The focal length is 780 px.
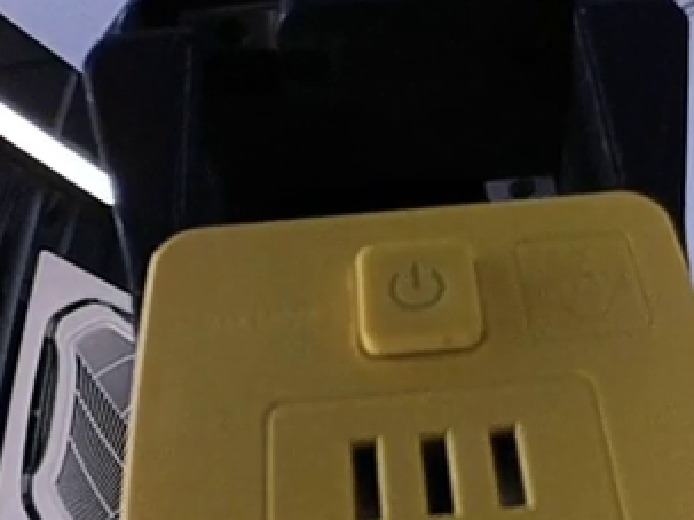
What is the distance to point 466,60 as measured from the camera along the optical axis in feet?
0.44

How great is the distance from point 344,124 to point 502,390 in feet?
0.27

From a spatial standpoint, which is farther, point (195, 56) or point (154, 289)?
point (195, 56)

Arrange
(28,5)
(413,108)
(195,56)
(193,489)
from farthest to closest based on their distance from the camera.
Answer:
(28,5) > (413,108) > (195,56) > (193,489)

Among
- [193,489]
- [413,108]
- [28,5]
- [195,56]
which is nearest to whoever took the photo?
[193,489]

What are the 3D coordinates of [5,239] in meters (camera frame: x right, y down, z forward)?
(-1.090, -0.052, 2.341)

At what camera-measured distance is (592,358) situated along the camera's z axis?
72mm

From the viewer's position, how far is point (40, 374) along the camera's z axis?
2054mm

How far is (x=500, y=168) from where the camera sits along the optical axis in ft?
0.49

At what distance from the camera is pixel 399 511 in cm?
6.5

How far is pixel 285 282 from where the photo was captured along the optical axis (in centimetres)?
8.1

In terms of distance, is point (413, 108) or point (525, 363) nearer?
point (525, 363)

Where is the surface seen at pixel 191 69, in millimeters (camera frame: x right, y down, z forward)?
(-25, -29, 119)

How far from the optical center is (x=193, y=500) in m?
0.07

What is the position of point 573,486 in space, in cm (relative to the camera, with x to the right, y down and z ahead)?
(1.9, 2.0, 6.5)

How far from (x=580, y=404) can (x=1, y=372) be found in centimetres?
232.8

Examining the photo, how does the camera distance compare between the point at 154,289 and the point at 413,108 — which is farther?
the point at 413,108

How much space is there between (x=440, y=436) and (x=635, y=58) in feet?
0.25

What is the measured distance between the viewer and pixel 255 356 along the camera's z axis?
76mm

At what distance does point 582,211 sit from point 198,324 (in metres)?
0.04

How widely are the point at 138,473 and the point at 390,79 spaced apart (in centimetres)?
8.9

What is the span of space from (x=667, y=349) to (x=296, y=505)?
0.125 feet

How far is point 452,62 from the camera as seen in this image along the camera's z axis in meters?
0.13
